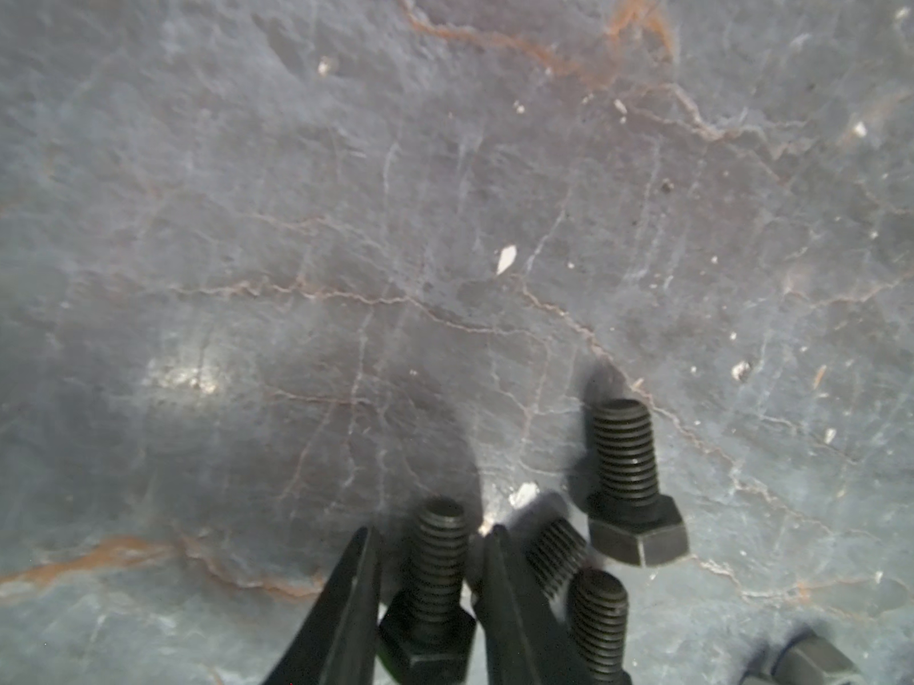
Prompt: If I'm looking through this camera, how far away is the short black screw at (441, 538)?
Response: Approximately 9.0cm

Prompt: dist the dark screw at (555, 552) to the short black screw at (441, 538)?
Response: Approximately 3.5cm

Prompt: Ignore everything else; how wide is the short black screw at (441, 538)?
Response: Approximately 1.4cm

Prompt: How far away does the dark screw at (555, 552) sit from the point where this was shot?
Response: Approximately 10.2cm

